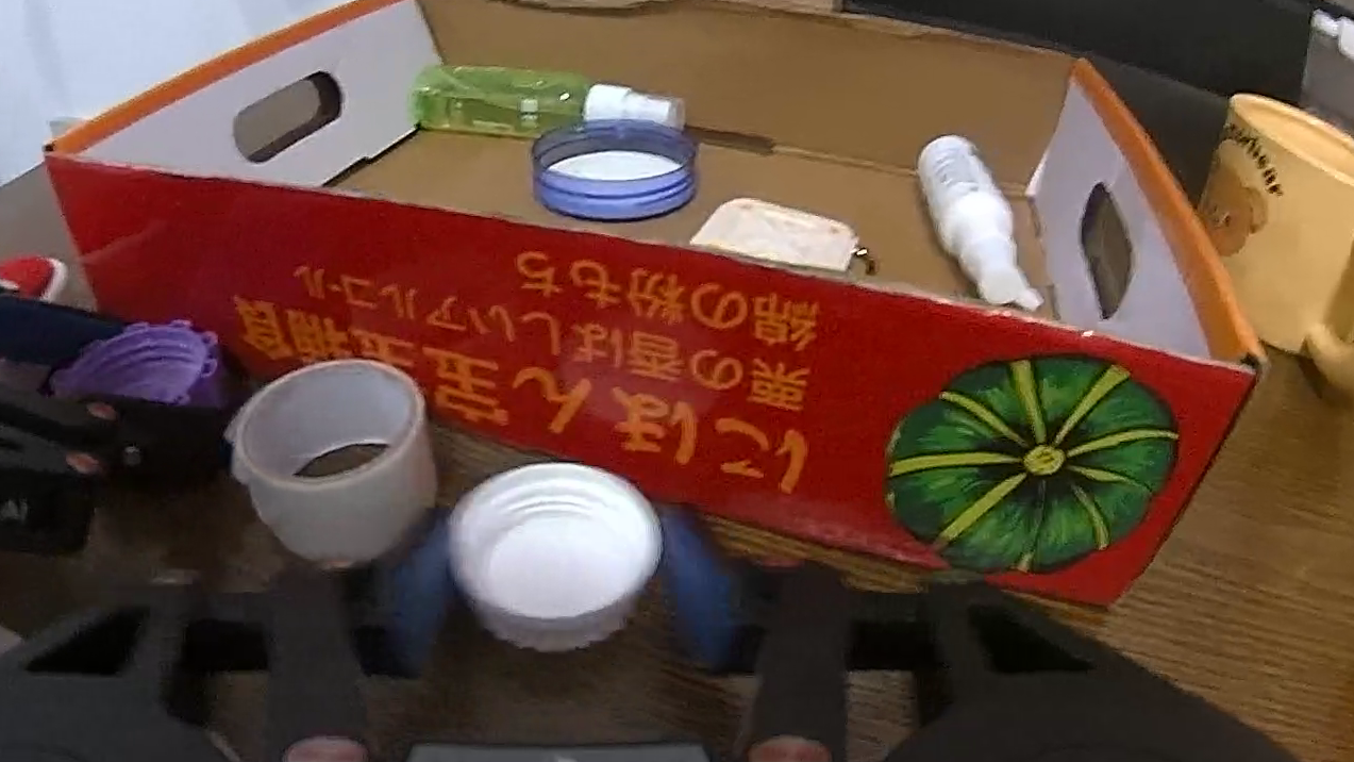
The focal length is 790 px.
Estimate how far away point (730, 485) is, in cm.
16.8
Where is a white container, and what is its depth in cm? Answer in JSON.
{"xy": [555, 548], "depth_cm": 13.5}
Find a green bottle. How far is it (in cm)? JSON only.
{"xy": [496, 101], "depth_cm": 35.5}
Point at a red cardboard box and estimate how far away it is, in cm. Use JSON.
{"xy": [266, 198], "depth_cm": 17.4}
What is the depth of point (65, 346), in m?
0.201
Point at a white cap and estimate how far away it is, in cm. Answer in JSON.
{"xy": [608, 101], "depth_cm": 33.9}
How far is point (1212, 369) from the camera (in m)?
0.104
